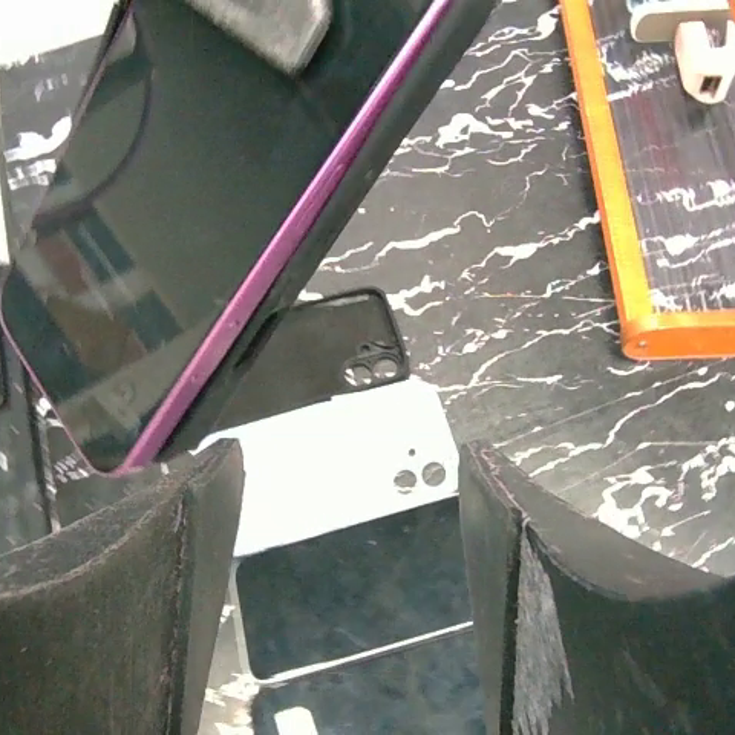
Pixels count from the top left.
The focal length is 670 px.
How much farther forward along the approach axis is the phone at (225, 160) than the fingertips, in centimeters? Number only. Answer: 4
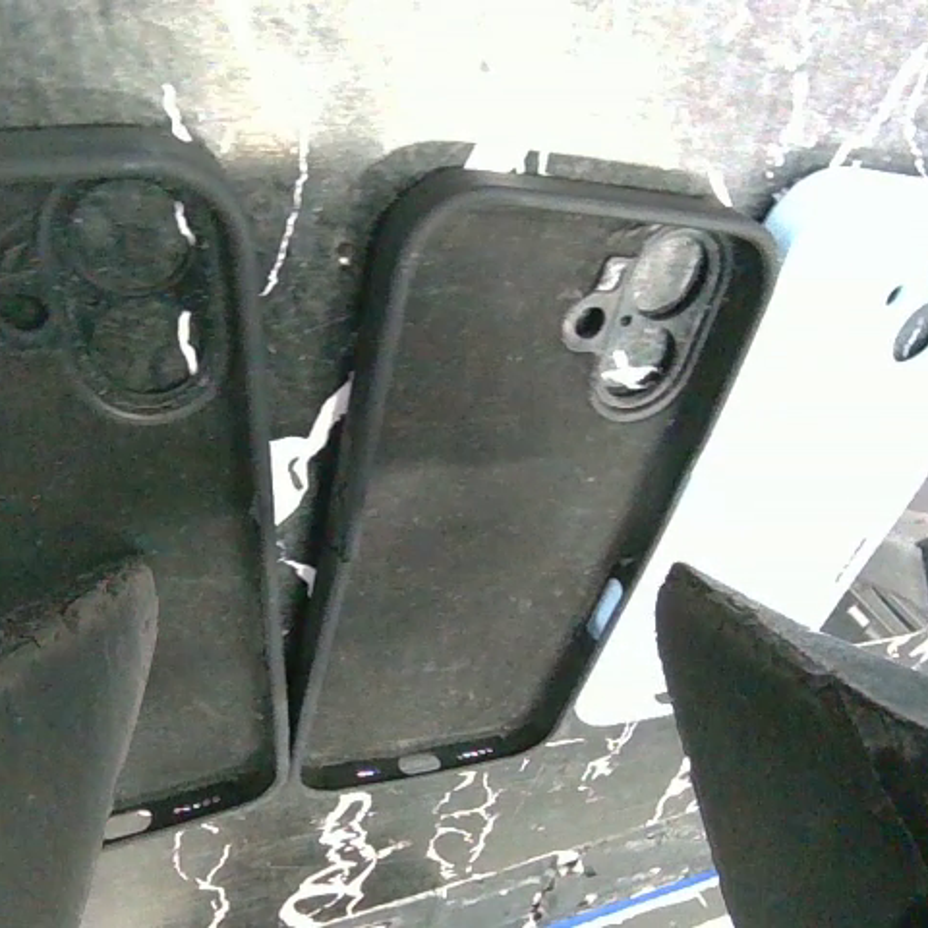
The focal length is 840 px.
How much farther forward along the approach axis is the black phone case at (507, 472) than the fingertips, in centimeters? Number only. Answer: 3
